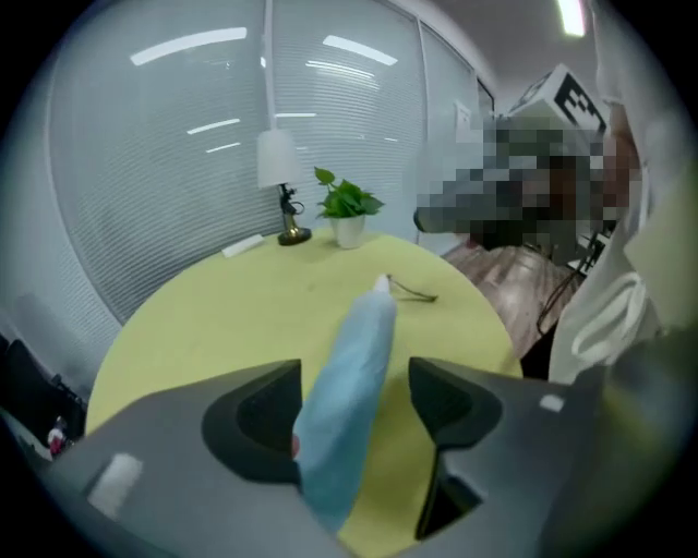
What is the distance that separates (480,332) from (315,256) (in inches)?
16.60

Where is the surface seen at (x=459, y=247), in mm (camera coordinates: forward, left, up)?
(2178, -1608, 448)

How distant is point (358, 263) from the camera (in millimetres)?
413

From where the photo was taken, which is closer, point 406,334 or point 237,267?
point 406,334

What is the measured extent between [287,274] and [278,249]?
0.626 feet

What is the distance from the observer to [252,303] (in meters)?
0.31

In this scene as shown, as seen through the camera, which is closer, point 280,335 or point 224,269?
point 280,335

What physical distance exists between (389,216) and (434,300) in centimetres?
97.7

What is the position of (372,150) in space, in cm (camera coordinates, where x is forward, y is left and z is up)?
(81.3, -12.0, 74.1)

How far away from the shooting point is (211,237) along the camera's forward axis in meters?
0.58

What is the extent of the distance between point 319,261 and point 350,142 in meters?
0.74

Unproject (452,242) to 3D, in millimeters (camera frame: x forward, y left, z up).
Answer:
(2004, -1358, 481)

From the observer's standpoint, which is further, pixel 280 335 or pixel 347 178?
pixel 347 178

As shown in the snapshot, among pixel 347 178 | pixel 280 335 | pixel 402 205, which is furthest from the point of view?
pixel 402 205

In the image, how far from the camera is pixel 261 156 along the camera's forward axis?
0.40 m

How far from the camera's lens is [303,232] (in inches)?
23.19

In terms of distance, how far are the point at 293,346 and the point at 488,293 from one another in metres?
1.86

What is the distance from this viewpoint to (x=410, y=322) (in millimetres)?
249

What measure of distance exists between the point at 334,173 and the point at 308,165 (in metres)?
0.15

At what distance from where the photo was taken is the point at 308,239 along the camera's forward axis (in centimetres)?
58.0

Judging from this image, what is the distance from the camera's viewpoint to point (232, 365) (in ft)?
0.64

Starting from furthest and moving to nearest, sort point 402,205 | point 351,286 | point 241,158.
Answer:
point 402,205, point 241,158, point 351,286

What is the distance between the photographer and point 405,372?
18.4 centimetres
